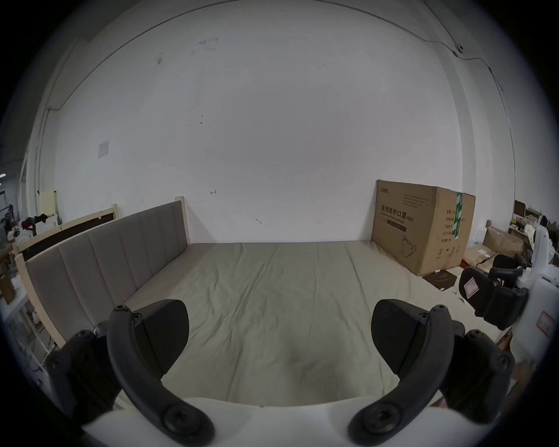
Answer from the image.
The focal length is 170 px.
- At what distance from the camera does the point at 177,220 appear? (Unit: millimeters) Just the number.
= 1027
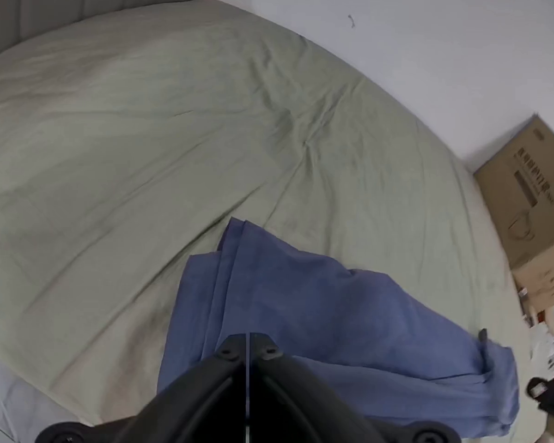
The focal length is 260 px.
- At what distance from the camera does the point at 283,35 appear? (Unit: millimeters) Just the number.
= 751
